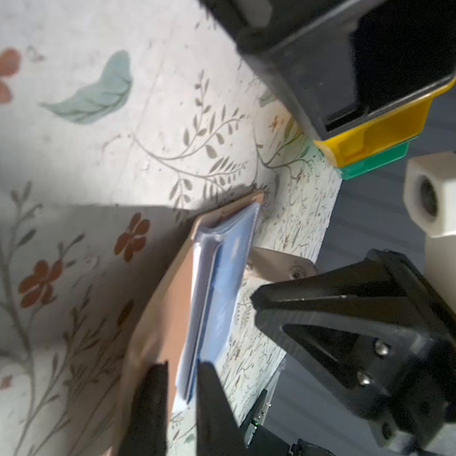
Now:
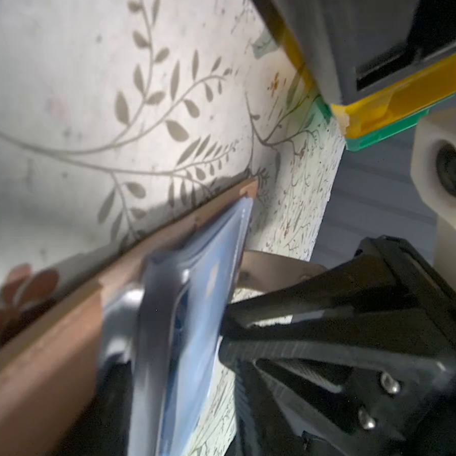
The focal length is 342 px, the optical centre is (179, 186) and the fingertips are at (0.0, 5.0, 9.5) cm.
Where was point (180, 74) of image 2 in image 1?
[215, 118]
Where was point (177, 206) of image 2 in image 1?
[207, 200]
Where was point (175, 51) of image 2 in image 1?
[214, 106]
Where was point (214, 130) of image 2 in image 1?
[232, 153]
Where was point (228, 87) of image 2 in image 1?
[242, 126]
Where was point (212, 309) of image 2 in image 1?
[234, 269]
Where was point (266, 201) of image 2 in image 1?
[267, 212]
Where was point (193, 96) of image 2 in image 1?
[221, 131]
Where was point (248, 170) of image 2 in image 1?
[254, 184]
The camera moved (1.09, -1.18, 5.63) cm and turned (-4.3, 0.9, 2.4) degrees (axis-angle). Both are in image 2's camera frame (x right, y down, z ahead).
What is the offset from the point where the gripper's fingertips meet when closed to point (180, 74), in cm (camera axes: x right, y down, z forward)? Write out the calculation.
In image 1: (215, 118)
Lens distortion: small
Corrected for the turn = (215, 118) rotated by (4.3, -0.9, -2.4) degrees = (207, 90)
Shift in x = 207 − 180 = 27 px
Pixels from centre = 207 − 179 = 28 px
Depth = (focal length × move right − pixels from centre × move ahead) / shift = (342 × 1.09 − 28 × 5.63) / 27 = (372.78 − 157.64) / 27 = 215.14 / 27 = 8.0 cm
Right of the camera = (x − centre x) × depth / focal length = (180 − 179) × 8.0 / 342 = 0.0 cm
Down from the camera = (y − centre y) × depth / focal length = (74 − 186) × 8.0 / 342 = -2.6 cm
Offset = (right, down, depth) − fingertips = (0.0, -2.6, 8.0) − (0.0, 5.0, 9.5) = (0.0, -7.6, -1.5) cm
If I closed now, would that point be between the fingertips? no
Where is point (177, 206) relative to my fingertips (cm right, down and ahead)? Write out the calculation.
In image 1: (207, 200)
Lens distortion: small
Corrected for the turn = (207, 200) rotated by (4.3, -0.9, -2.4) degrees = (202, 173)
Shift in y = 173 − 206 = -33 px
Pixels from centre = 173 − 186 = -13 px
Depth = (focal length × move down − pixels from centre × move ahead) / shift = (342 × (-1.18) − (-13) × 5.63) / (-33) = (-403.56 − (-73.19)) / (-33) = -330.37 / (-33) = 10.0 cm
Right of the camera = (x − centre x) × depth / focal length = (177 − 179) × 10.0 / 342 = -0.1 cm
Down from the camera = (y − centre y) × depth / focal length = (206 − 186) × 10.0 / 342 = 0.6 cm
Offset = (right, down, depth) − fingertips = (-0.1, 0.6, 10.0) − (0.0, 5.0, 9.5) = (-0.1, -4.4, 0.5) cm
If I closed now, would that point be between the fingertips? no
